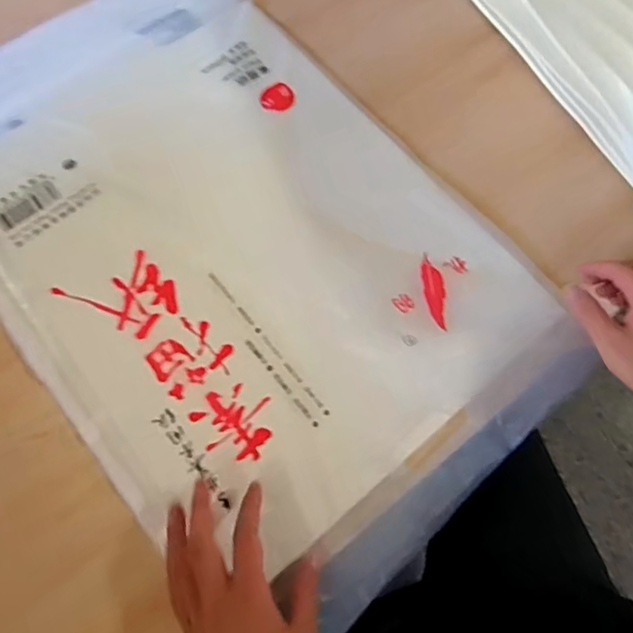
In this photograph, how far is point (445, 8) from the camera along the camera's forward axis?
64.5 cm

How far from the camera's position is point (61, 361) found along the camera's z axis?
520mm

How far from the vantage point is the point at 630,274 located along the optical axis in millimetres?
422

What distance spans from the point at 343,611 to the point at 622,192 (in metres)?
0.475

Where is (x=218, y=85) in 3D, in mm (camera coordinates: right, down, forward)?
(-107, -257, 599)

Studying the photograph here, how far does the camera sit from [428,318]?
490 mm

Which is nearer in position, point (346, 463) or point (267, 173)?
point (346, 463)

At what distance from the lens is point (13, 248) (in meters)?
0.553

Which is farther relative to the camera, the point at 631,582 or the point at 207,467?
the point at 631,582

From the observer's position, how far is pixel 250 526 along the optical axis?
0.426 metres

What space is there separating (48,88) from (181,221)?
0.782 feet

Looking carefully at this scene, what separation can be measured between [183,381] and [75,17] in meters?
0.473

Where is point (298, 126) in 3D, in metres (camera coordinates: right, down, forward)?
(-0.018, -0.205, 0.573)

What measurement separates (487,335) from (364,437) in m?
0.143

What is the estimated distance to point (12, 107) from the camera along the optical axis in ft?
2.001

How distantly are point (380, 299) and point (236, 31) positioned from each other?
14.66 inches

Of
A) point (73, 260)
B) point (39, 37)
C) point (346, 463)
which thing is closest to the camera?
point (346, 463)

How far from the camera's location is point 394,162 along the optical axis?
0.549 metres

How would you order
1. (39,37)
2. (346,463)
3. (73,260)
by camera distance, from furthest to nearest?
1. (39,37)
2. (73,260)
3. (346,463)

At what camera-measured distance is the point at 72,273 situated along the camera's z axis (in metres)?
0.539

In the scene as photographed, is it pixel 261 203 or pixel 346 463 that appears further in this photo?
pixel 261 203

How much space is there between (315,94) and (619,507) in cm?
112.6

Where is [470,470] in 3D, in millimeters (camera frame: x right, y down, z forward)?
(132, 129, 464)
